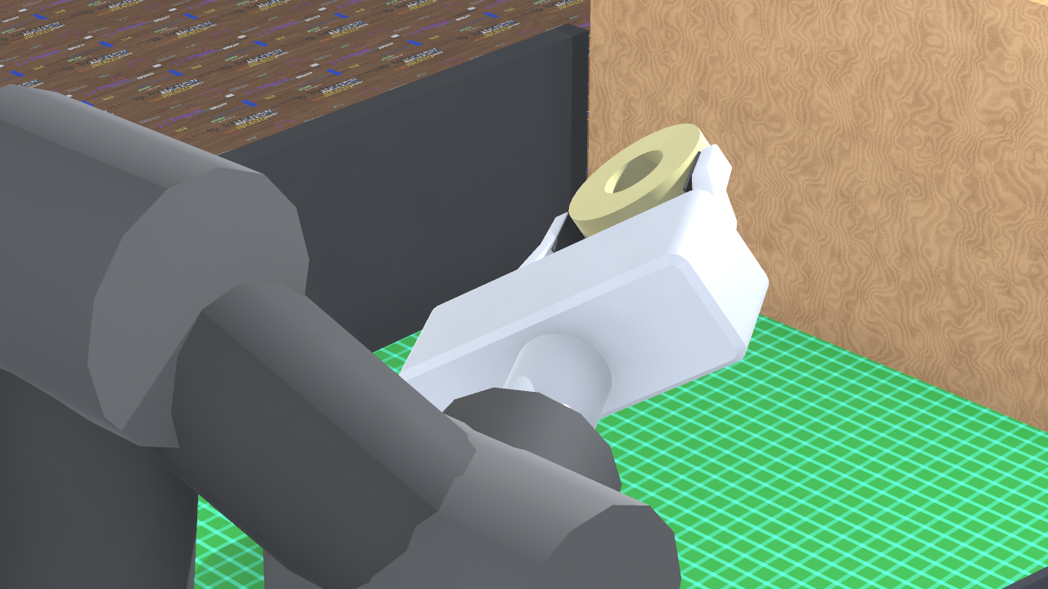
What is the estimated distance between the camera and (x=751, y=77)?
173.9cm

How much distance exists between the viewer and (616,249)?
1109 mm

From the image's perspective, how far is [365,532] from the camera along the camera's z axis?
955mm

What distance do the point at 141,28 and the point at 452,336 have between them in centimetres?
335.4

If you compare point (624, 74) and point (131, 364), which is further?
point (624, 74)

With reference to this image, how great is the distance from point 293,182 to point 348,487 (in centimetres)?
76.0

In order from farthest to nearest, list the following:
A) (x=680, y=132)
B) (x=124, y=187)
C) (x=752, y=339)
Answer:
(x=752, y=339) → (x=680, y=132) → (x=124, y=187)

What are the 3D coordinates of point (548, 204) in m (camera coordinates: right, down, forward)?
(0.017, -0.063, 1.888)

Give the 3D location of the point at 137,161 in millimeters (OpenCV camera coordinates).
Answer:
(-135, -47, 935)

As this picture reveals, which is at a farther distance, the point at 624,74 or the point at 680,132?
the point at 624,74

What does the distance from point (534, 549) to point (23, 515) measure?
0.634 ft

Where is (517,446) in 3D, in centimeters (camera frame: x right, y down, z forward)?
(-0.3, 5.7, 100.2)

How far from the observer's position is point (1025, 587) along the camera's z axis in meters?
1.463

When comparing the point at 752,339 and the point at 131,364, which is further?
the point at 752,339

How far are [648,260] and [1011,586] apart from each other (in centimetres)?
47.4

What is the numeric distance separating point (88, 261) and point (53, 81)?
335.7 centimetres

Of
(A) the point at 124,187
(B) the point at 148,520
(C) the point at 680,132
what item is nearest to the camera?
(A) the point at 124,187

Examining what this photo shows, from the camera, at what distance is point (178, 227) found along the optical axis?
92.5cm

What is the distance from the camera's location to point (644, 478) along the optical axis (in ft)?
5.285

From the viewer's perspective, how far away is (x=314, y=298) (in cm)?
174.3

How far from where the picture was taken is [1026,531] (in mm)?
1558

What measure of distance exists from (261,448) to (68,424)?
0.235 ft

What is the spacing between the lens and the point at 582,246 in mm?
1135
